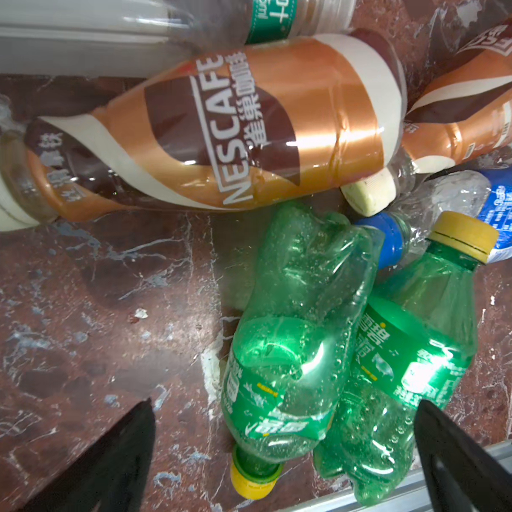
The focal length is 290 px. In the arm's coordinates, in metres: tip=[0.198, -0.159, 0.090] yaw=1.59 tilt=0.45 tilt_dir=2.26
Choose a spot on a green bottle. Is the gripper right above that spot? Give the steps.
Green bottle: at (292, 347)
Where the gripper would land: (251, 360)
Offset right in the image ≈ 0.015 m
Offset up in the image ≈ 0.008 m
Image right, in the arm's axes = (cos(yaw), sin(yaw)) = (cos(1.59), sin(1.59)) = (-0.019, 1.000)
Image up, in the arm's axes = (-sin(yaw), cos(yaw)) = (-1.000, -0.019)
Move = offset right * image right + offset up * image up = 0.015 * (-0.019, 1.000) + 0.008 * (-1.000, -0.019) = (-0.008, 0.015) m
Target = tip + move = (0.198, -0.159) + (-0.008, 0.015) = (0.190, -0.144) m
Length of the move = sqrt((-0.008)^2 + 0.015^2) = 0.017 m
Lined up (within 0.02 m)? 0.017 < 0.02, so yes
